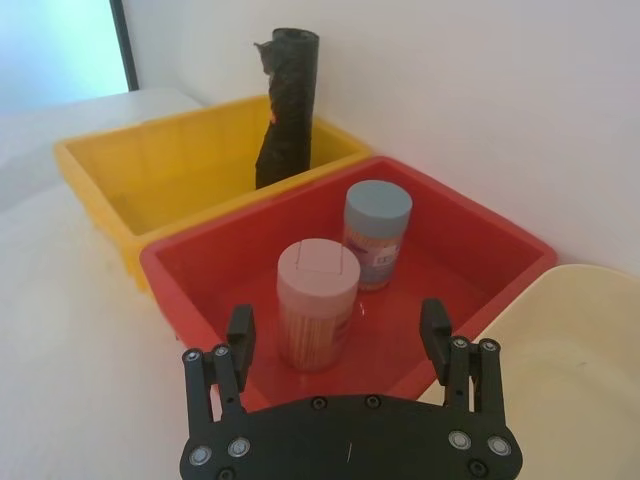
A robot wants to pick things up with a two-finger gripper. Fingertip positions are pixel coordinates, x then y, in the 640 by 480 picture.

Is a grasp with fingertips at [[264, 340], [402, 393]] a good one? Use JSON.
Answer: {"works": false, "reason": "misses"}

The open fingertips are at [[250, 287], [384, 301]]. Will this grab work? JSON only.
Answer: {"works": true}

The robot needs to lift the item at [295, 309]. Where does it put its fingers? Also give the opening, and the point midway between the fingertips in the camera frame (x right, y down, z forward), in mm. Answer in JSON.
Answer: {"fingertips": [[262, 295], [370, 301]], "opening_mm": 69, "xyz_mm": [-3, 38, 250]}

